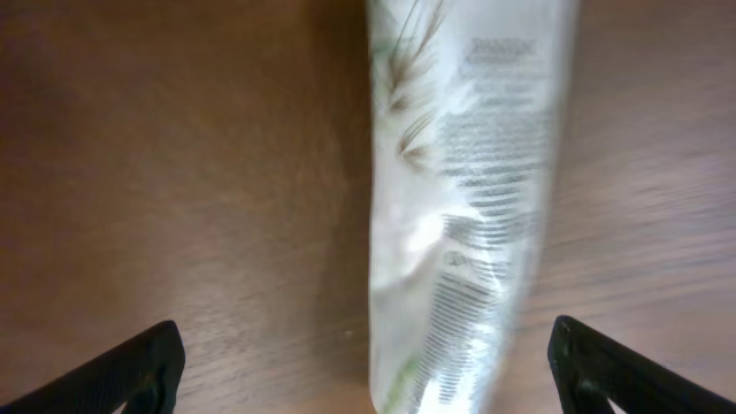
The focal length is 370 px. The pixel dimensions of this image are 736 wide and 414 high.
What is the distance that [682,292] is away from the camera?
18.0cm

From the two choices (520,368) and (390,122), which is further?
(520,368)

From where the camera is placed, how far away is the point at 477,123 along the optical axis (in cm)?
14.2

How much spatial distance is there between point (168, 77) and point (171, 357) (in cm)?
9.5

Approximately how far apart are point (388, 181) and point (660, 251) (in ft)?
0.431

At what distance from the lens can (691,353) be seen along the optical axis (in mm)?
197

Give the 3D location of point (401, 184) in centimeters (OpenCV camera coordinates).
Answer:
(1.3, -0.9, 15.2)

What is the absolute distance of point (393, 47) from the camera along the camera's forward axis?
13.1 centimetres

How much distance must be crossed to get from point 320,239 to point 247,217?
3.1 cm

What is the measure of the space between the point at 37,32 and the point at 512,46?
16.3cm

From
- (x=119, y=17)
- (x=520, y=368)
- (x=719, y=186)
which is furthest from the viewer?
(x=520, y=368)

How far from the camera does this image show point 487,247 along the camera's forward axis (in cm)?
16.5

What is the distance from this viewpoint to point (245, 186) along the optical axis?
149 mm

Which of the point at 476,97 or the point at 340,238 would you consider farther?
the point at 340,238

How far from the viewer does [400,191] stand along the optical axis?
15.3 centimetres

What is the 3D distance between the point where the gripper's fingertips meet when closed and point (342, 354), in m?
0.100

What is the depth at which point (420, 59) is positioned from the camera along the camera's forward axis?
5.20 inches

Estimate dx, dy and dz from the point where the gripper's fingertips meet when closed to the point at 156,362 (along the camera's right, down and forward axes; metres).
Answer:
(-0.047, 0.001, -0.012)

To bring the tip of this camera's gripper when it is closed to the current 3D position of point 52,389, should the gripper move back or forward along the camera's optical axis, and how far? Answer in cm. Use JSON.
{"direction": "back", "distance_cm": 3.3}

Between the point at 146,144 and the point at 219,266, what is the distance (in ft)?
0.189

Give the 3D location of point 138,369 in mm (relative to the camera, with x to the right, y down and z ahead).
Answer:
(-48, 34, 77)

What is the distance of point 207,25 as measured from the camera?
0.414ft

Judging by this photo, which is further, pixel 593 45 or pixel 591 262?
pixel 591 262

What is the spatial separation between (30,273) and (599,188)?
0.810ft

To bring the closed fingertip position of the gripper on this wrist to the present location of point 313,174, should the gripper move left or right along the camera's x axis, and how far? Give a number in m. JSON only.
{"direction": "left", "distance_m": 0.021}

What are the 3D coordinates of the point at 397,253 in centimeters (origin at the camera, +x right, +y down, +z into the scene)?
(1.2, 2.0, 16.4)

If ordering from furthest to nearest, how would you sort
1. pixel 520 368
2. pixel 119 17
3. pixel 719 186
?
pixel 520 368 → pixel 719 186 → pixel 119 17
